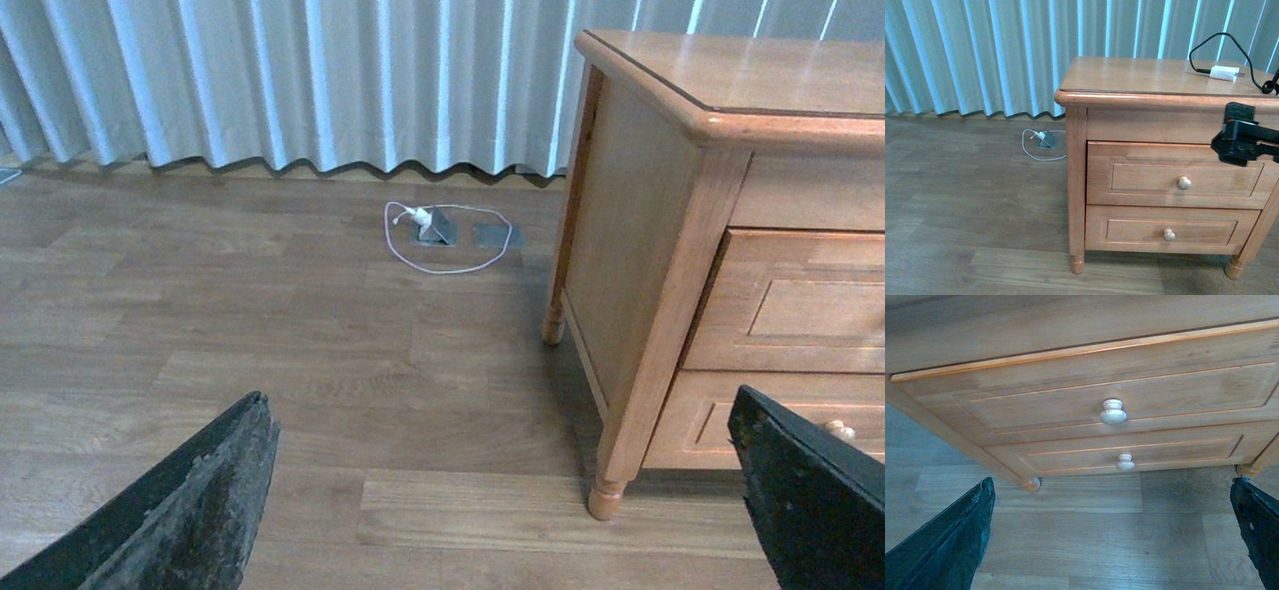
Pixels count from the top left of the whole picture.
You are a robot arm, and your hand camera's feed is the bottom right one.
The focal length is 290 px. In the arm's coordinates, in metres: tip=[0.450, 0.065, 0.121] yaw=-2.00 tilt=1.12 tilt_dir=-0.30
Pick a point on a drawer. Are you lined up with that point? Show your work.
Drawer: at (1177, 396)
Going straight down, the gripper lands at: (1154, 581)
Error right in the image ≈ 0.047 m
Error up in the image ≈ 0.126 m
Image right, in the arm's axes = (cos(yaw), sin(yaw)) = (cos(-2.00), sin(-2.00)) = (-0.416, -0.909)
Image up, in the arm's axes = (-sin(yaw), cos(yaw)) = (0.909, -0.416)
Move = error right × image right + error up × image up = 0.047 × (-0.416, -0.909) + 0.126 × (0.909, -0.416) = (0.095, -0.095) m
New position = tip + move = (0.450, 0.065) + (0.095, -0.095) = (0.545, -0.030) m
Length of the move = √(0.095² + (-0.095)²) = 0.134 m
Lined up (within 0.02 m)? 0.134 ≥ 0.02, so no
